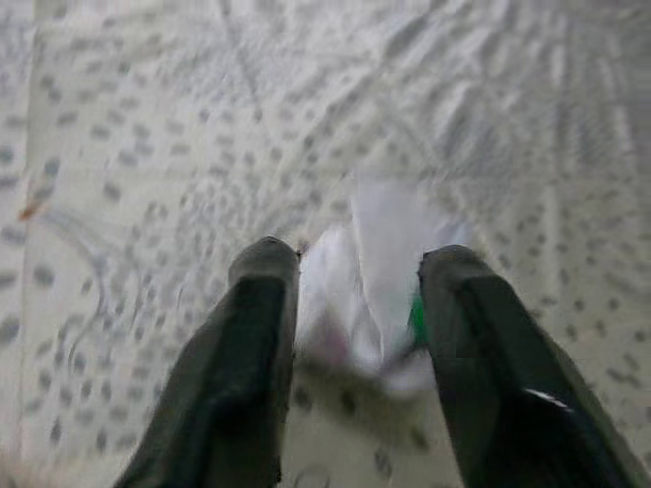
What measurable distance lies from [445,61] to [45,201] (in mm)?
297

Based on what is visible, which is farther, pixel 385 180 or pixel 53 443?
pixel 385 180

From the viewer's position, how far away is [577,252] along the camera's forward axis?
242mm

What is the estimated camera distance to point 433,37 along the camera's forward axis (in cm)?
34.8

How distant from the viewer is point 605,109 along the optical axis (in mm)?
390

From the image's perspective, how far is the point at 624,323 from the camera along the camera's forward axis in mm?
218

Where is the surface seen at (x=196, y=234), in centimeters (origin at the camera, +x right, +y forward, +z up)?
(-5.1, 16.4, 0.3)

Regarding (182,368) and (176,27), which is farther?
(176,27)

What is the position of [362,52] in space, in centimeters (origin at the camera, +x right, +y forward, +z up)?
(2.8, 29.2, 13.4)

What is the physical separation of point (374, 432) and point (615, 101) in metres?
0.44

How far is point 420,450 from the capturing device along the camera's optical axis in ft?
0.47

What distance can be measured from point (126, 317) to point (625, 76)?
56.7 cm

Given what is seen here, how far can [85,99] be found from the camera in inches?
7.34

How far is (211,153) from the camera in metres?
0.19

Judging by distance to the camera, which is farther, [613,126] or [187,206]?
[613,126]

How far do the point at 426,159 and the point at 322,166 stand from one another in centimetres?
7.1

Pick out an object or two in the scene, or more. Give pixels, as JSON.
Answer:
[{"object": "small white wrapper", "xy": [370, 279]}]

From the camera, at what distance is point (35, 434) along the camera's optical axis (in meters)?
0.11
